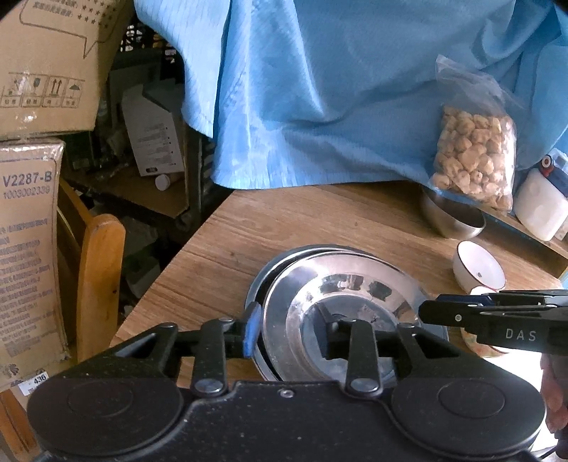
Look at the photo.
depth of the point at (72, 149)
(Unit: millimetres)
371 mm.
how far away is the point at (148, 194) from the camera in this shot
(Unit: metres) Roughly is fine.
0.38 m.
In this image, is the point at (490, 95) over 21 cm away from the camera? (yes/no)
Yes.
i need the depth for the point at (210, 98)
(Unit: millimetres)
220 mm.
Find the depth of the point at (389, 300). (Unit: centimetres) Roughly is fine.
21 cm.
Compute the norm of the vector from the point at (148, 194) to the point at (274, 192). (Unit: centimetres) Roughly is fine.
20 cm.
